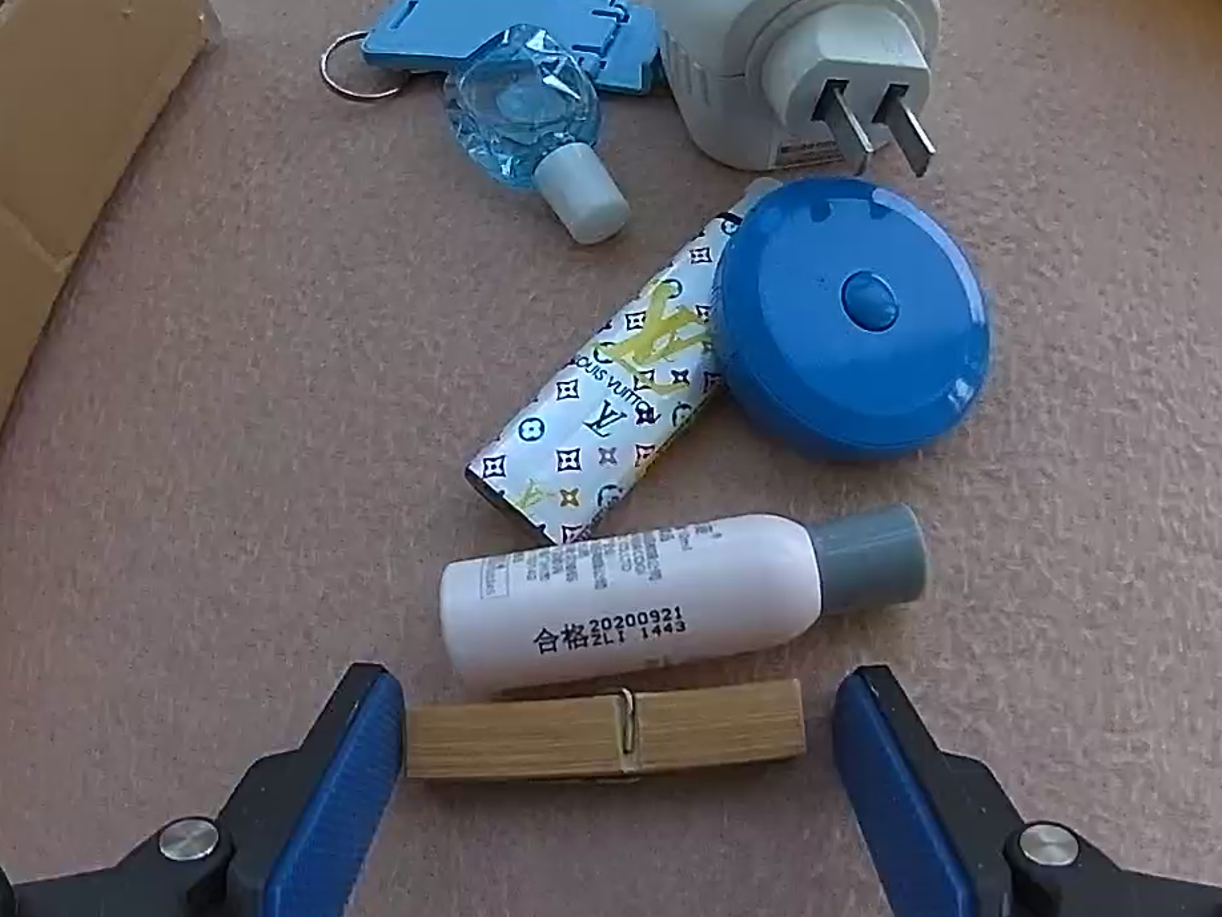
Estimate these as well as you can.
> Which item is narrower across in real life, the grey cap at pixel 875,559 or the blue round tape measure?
grey cap
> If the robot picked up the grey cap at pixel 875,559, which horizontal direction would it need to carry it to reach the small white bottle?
left
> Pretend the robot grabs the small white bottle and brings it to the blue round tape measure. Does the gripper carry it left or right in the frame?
right
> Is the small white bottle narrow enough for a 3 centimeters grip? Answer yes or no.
Yes.
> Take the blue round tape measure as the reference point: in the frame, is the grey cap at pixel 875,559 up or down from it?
down
